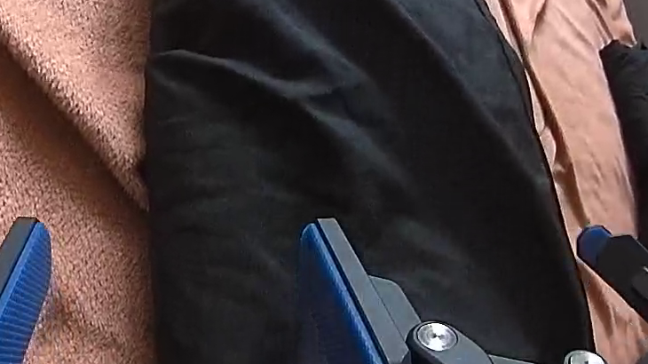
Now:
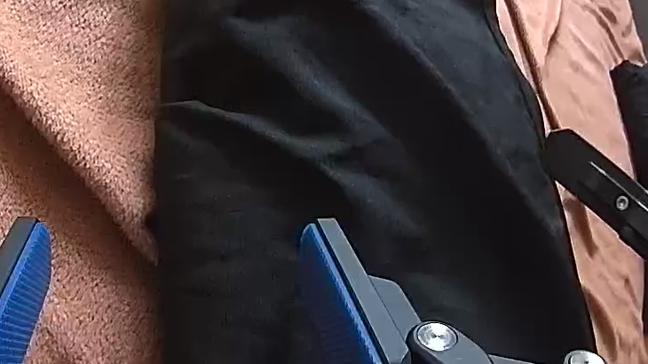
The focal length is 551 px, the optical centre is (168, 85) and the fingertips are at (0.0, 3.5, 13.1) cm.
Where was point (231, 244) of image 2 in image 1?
[219, 185]
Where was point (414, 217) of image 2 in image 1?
[399, 165]
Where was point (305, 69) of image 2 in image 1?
[286, 17]
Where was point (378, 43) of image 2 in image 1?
out of view
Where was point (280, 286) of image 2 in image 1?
[269, 224]
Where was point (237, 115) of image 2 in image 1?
[221, 60]
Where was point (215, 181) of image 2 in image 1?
[202, 124]
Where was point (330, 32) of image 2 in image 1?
out of view
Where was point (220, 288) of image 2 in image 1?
[210, 231]
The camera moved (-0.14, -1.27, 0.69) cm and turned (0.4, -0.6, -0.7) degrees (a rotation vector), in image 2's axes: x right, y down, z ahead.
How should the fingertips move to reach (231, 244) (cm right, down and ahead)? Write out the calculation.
Same point in image 1: (219, 185)
Lens distortion: too large to triangulate
Depth ≈ 12.8 cm
Right of the camera = (x − centre x) × depth ÷ focal length = (231 − 168) × 12.8 ÷ 551 = 1.5 cm
Down from the camera = (y − centre y) × depth ÷ focal length = (244 − 85) × 12.8 ÷ 551 = 3.7 cm
Offset = (right, down, depth) − fingertips = (1.5, 3.7, 12.8) − (0.0, 3.5, 13.1) = (1.5, 0.2, -0.3) cm
Between the fingers? yes
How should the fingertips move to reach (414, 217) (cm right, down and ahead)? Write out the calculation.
Same point in image 1: (399, 165)
Lens distortion: too large to triangulate
Depth ≈ 14.3 cm
Right of the camera ≈ 7.1 cm
Down from the camera ≈ 3.8 cm
Offset = (right, down, depth) − fingertips = (7.1, 3.8, 14.3) − (0.0, 3.5, 13.1) = (7.1, 0.3, 1.2) cm
Between the fingers? no
